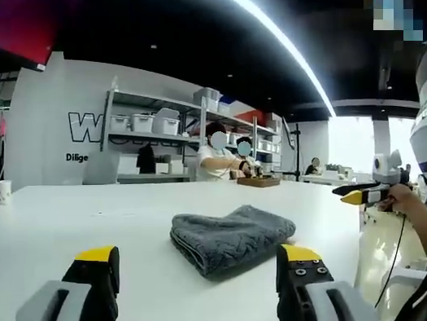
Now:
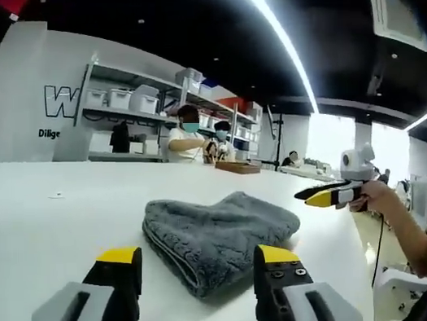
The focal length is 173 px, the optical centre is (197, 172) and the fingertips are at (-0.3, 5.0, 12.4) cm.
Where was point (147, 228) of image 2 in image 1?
[174, 234]
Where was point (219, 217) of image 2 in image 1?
[225, 224]
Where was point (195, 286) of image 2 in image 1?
[202, 267]
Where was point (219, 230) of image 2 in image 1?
[223, 233]
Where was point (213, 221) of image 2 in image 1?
[220, 227]
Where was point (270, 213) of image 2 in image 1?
[270, 220]
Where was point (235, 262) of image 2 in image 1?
[229, 252]
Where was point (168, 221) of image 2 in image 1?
[188, 228]
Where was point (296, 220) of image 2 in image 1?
[290, 225]
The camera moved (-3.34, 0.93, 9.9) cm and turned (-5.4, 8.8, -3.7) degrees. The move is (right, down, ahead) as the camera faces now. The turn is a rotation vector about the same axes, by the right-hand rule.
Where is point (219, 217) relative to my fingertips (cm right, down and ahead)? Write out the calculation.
Same point in image 1: (225, 224)
Lens distortion: small
Corrected for the turn = (225, 224) rotated by (5.4, -8.8, 3.7) degrees = (195, 207)
Disparity in x = 195 - 219 = -24 px
Pixels from centre = 195 - 197 = -2 px
Depth = (focal length * move right - pixels from centre * move ahead) / disparity = (173 * (-3.34) - (-2) * 9.9) / (-24) = (-577.82 - (-19.8)) / (-24) = -558.02 / (-24) = 23.3 cm
Right of the camera ≈ 3.1 cm
Down from the camera ≈ 6.1 cm
Offset = (right, down, depth) - fingertips = (3.1, 6.1, 23.3) - (-0.3, 5.0, 12.4) = (3.4, 1.1, 10.9) cm
Between the fingers? no
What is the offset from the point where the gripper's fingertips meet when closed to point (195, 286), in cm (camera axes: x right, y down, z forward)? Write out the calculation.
Same point in image 1: (202, 267)
Lens distortion: too large to triangulate
Depth ≈ 14.3 cm
Right of the camera ≈ -0.1 cm
Down from the camera ≈ 11.1 cm
Offset = (right, down, depth) - fingertips = (-0.1, 11.1, 14.3) - (-0.3, 5.0, 12.4) = (0.2, 6.1, 1.9) cm
Between the fingers? no
